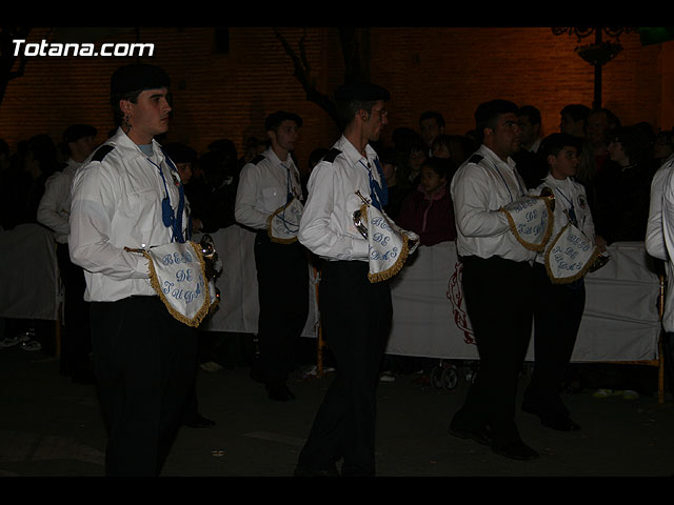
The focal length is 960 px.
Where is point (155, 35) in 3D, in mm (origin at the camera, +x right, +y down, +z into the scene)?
(-4691, -5616, 24875)

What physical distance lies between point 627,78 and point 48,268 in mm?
14009

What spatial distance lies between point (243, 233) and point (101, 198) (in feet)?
17.6

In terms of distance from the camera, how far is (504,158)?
671 centimetres

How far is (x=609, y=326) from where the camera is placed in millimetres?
8430

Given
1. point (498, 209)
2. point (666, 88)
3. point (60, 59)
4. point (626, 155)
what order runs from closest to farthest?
point (498, 209), point (626, 155), point (666, 88), point (60, 59)

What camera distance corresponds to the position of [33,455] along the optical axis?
6.72m

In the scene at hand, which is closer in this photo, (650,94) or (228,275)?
(228,275)

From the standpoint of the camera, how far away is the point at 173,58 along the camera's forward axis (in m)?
24.5

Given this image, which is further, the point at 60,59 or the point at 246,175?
the point at 60,59

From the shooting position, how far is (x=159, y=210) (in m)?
4.63

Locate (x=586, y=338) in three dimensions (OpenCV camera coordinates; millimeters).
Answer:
(2184, 752, 8445)

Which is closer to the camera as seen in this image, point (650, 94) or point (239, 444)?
point (239, 444)

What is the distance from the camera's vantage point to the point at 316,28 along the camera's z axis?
22.8m

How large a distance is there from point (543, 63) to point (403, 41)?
3.35 m

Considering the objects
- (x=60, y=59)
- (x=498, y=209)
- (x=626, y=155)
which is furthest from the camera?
(x=60, y=59)

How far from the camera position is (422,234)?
29.5ft

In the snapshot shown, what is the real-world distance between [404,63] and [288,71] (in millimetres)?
2958

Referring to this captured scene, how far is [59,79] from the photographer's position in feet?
85.5

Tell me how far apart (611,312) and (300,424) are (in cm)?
294

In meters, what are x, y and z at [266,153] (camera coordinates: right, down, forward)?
(-0.65, -0.92, 8.90)

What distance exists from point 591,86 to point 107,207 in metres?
17.9

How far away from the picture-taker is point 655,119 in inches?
803
